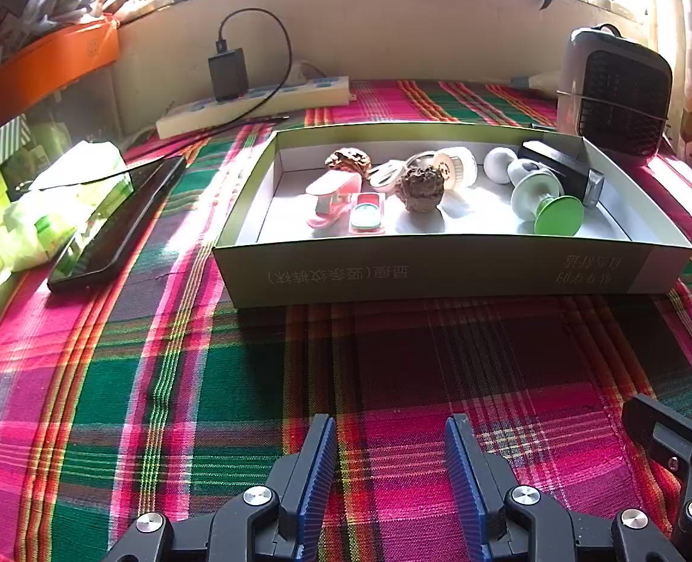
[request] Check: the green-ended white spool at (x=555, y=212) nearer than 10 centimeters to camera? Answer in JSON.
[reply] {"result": false}
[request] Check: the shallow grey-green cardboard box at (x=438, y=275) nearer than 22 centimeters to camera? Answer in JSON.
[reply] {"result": true}
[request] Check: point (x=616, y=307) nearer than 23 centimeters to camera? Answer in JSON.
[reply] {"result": true}
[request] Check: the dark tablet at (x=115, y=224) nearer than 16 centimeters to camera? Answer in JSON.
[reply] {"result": false}
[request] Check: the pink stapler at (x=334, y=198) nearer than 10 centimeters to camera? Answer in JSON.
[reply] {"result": false}
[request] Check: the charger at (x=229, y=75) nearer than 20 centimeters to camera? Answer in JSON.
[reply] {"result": false}
